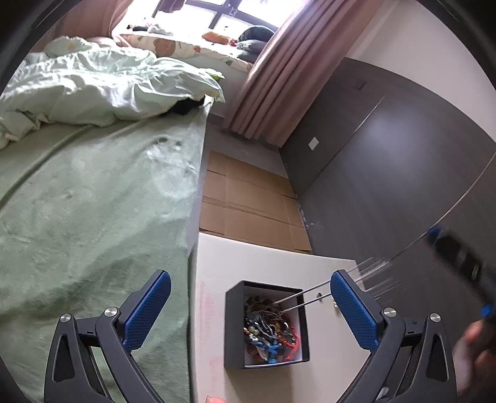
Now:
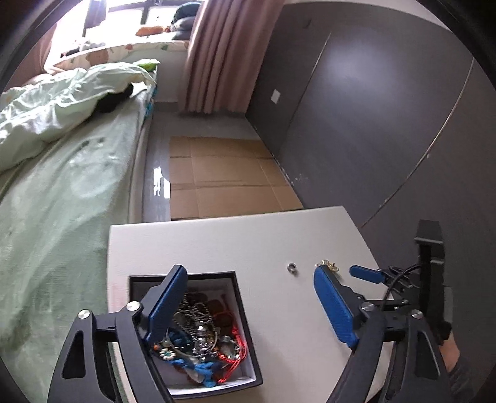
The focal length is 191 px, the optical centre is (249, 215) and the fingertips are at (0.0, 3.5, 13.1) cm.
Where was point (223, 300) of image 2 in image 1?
[282, 307]
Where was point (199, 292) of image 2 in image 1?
[269, 299]
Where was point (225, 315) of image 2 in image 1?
[284, 317]
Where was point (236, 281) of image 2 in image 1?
[301, 296]
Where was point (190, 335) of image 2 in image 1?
[267, 326]
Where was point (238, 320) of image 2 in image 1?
[296, 321]
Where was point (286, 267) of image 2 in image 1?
[315, 295]
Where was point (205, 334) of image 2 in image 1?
[276, 327]
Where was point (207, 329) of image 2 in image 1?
[277, 324]
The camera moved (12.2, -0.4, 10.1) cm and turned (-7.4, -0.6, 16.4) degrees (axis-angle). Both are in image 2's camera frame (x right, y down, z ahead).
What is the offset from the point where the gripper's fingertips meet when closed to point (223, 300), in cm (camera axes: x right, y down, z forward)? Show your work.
In image 1: (282, 307)
Lens distortion: too large to triangulate
Depth by eye ≈ 19.9 cm
Right of the camera ≈ -2.9 cm
Down from the camera ≈ 9.5 cm
From the fingertips = (right, down, depth) − fingertips = (-2.9, 9.5, 19.9) − (0.0, 3.5, 13.1) = (-2.9, 6.0, 6.8) cm
If I closed now, would that point be between the fingertips? no
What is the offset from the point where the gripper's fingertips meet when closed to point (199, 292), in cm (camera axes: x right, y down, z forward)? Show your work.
In image 1: (269, 299)
Lens distortion: too large to triangulate
Depth by eye ≈ 19.3 cm
Right of the camera ≈ -5.4 cm
Down from the camera ≈ 8.5 cm
From the fingertips = (right, down, depth) − fingertips = (-5.4, 8.5, 19.3) − (0.0, 3.5, 13.1) = (-5.4, 5.0, 6.2) cm
If I closed now, would that point be between the fingertips? no
